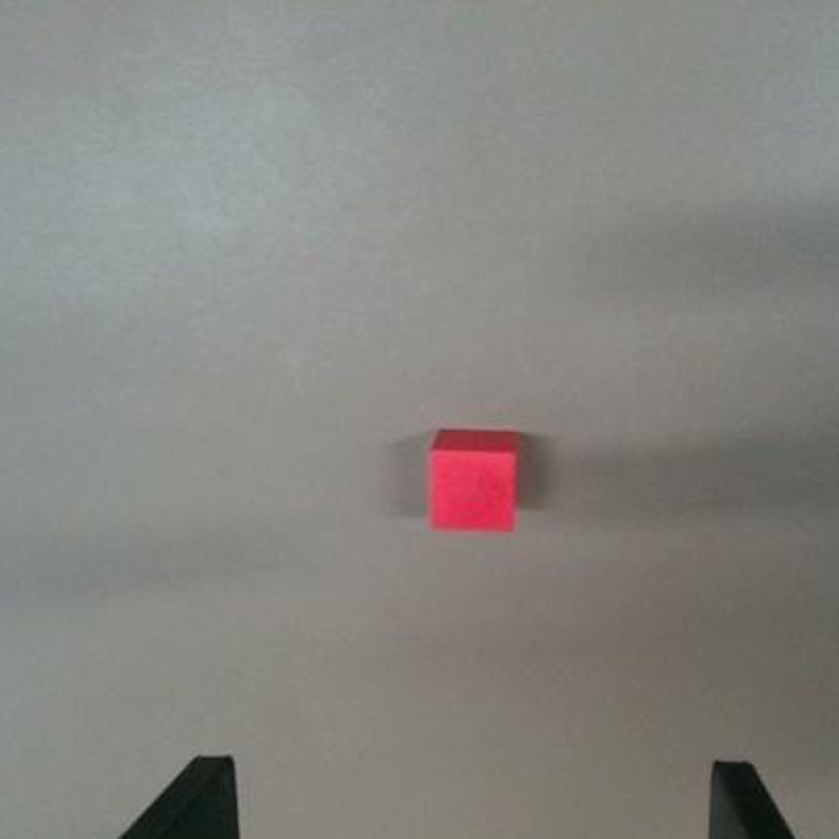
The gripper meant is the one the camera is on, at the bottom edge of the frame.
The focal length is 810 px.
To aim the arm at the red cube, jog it 1.1 cm to the left and 6.6 cm up.
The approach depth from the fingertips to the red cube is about 16.8 cm.
